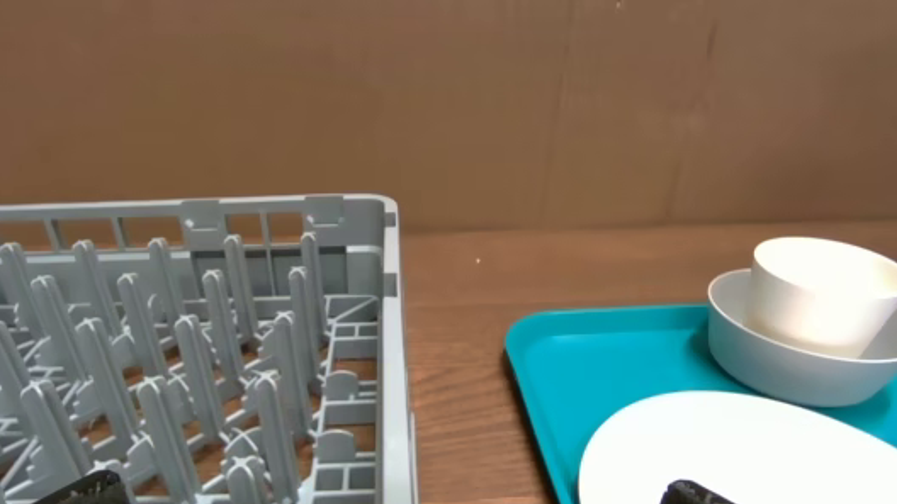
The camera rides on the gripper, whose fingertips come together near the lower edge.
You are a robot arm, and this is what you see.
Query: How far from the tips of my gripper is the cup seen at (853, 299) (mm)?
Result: About 327 millimetres straight-line.
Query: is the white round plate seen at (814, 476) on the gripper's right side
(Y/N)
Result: Y.
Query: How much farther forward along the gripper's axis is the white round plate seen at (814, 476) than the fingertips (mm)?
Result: 151 millimetres ahead.
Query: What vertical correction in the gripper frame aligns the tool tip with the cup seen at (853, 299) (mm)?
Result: The gripper's vertical error to the cup seen at (853, 299), expressed in its own frame, is 56 millimetres down.
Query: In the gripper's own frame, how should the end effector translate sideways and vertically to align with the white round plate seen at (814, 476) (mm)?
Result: The gripper should go 223 millimetres to the right and 136 millimetres down.
